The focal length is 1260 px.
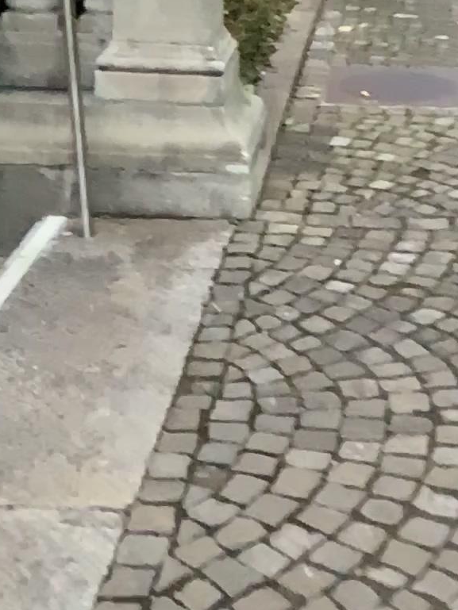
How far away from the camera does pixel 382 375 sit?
323 centimetres

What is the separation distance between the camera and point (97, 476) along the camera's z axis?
2.81 metres

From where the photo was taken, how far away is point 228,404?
10.1ft

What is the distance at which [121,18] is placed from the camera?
416 centimetres

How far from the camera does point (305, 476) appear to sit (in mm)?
2800

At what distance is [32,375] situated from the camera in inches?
129

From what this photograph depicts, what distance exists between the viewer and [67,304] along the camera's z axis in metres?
3.66

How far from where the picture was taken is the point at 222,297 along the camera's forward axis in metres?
3.66
